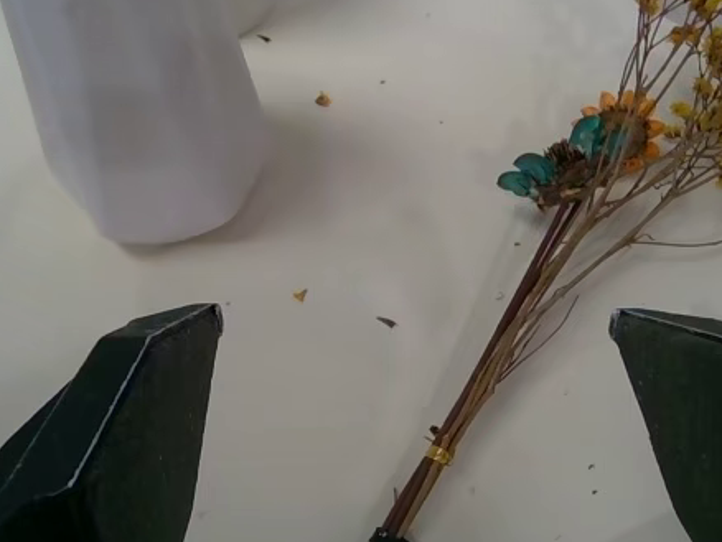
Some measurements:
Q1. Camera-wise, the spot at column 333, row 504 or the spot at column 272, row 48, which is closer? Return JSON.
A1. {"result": "spot at column 333, row 504"}

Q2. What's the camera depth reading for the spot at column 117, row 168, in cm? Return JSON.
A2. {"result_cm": 22.7}

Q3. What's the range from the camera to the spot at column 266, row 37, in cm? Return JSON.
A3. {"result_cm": 32.3}

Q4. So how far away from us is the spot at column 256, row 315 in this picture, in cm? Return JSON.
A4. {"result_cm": 22.9}

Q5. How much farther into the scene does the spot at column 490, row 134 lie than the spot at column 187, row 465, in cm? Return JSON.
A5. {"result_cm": 20.1}

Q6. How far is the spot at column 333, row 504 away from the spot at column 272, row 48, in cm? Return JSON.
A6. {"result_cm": 22.1}

